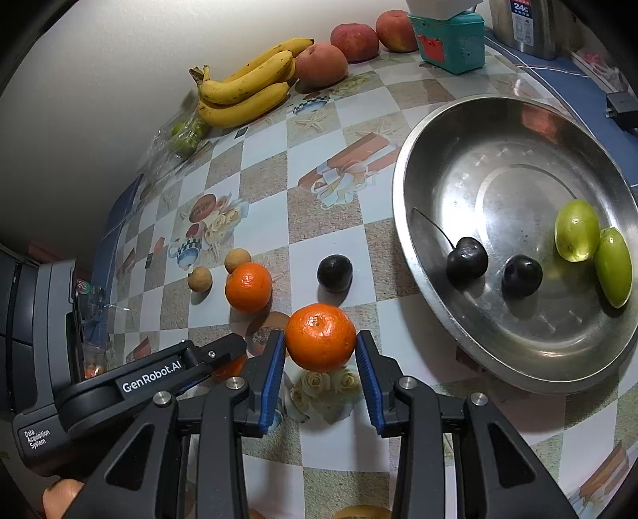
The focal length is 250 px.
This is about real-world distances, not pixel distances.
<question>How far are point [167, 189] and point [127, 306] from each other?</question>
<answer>I get 0.219 meters.</answer>
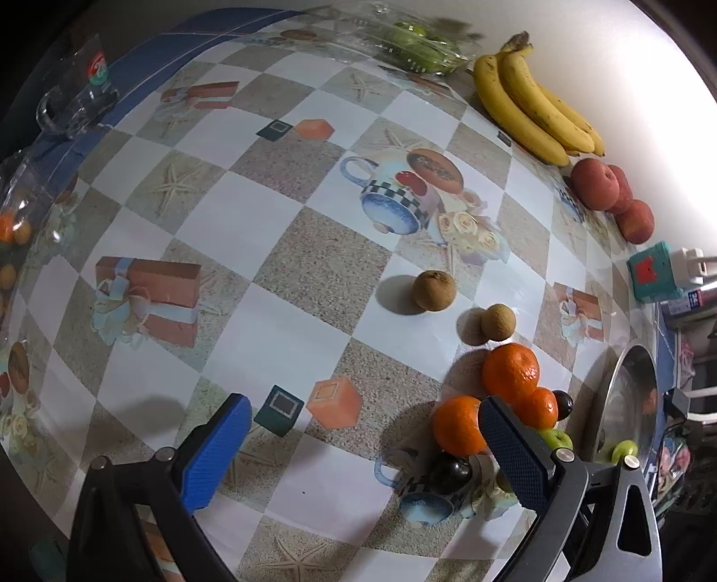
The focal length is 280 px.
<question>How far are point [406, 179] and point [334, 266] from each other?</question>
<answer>I get 0.093 meters.</answer>
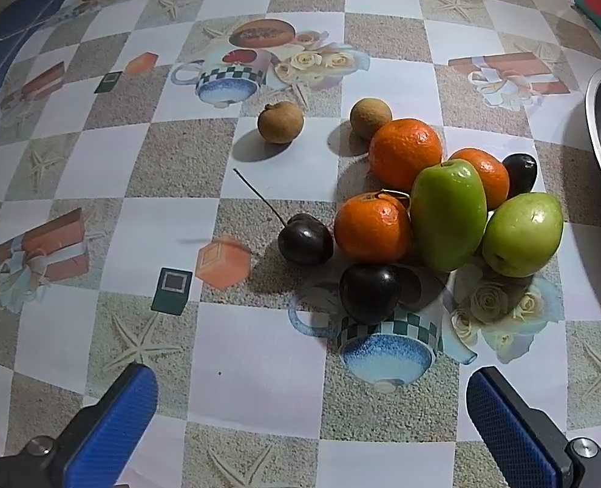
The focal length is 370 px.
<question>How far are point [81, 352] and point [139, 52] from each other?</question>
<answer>I get 0.251 meters.</answer>
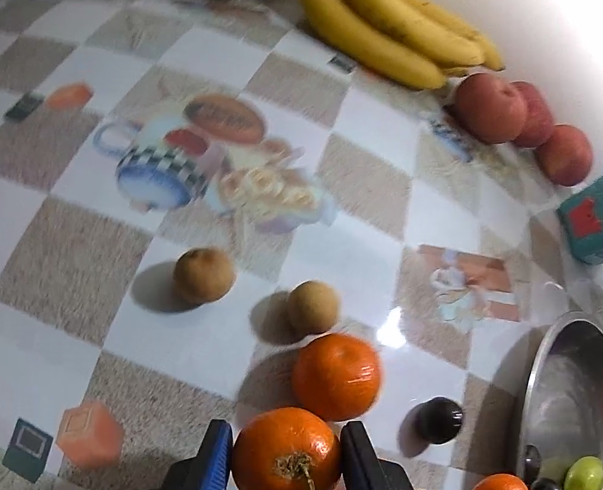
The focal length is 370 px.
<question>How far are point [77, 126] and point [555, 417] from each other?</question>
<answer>I get 0.404 meters.</answer>
